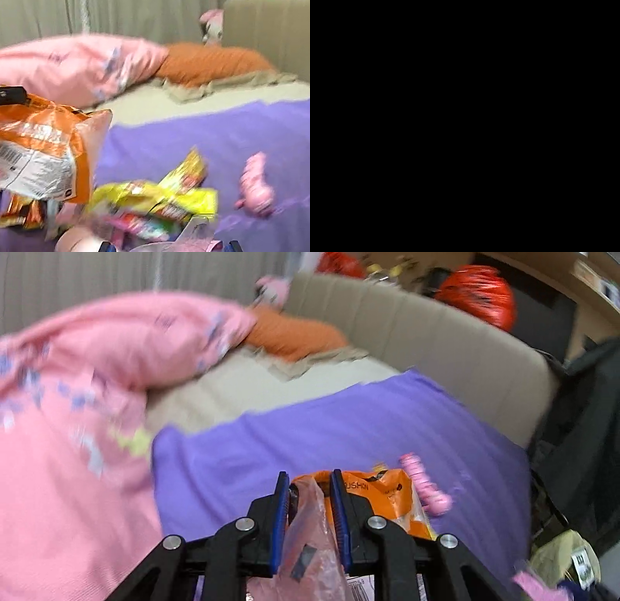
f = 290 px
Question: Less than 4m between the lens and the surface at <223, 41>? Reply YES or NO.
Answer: YES

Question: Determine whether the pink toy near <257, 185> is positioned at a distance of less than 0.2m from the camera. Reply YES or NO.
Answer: NO

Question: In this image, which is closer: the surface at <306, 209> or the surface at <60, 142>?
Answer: The surface at <60, 142>

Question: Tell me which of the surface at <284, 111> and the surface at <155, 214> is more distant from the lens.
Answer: The surface at <284, 111>

